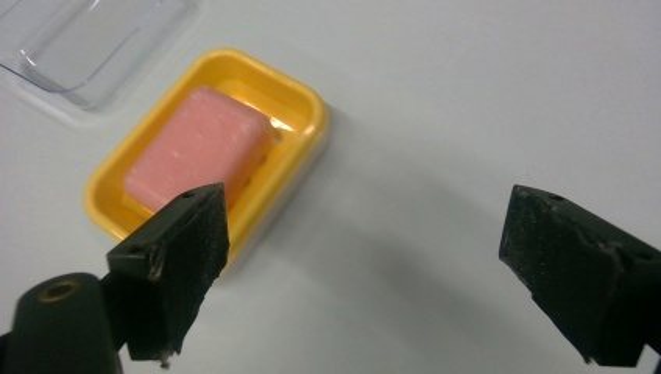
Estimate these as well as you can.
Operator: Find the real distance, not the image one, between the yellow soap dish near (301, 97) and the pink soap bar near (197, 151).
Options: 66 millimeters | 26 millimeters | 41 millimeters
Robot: 66 millimeters
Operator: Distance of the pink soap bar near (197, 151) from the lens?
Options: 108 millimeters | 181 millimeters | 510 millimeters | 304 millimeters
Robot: 181 millimeters
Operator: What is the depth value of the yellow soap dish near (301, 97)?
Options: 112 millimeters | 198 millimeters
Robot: 198 millimeters
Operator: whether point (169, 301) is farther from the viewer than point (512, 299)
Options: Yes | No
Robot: No
